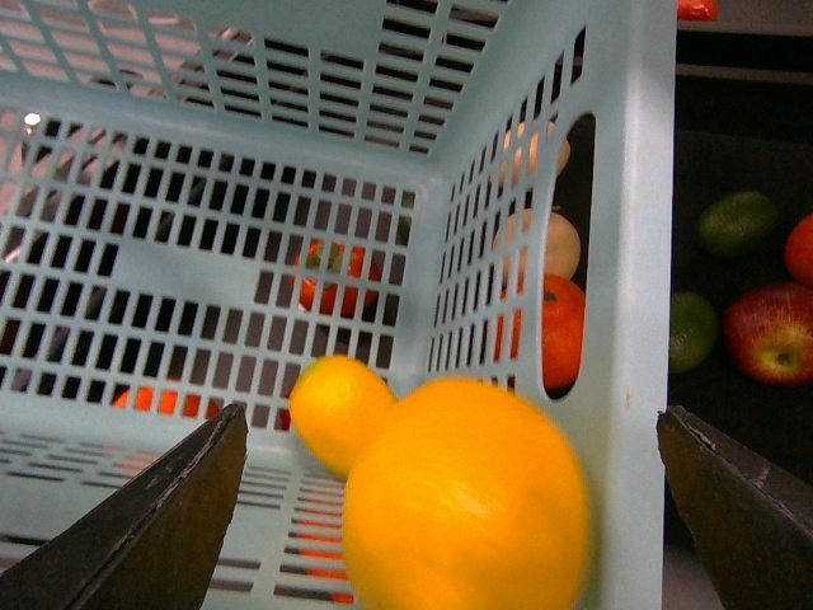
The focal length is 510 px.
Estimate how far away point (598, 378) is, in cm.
15.1
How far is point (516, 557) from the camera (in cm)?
12.3
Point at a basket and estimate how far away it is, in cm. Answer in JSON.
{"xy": [187, 140], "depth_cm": 33.3}
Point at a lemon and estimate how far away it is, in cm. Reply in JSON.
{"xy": [466, 501], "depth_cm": 12.9}
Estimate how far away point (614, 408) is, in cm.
14.1
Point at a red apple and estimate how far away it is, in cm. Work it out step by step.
Pixel: (769, 323)
Edges: (768, 286), (768, 381)
Apparent span = 381 − 286 = 95 px
True span ≈ 8.2 cm
Depth = focal length × true span ÷ apparent span = 510 × 8.2 ÷ 95 = 44.0 cm
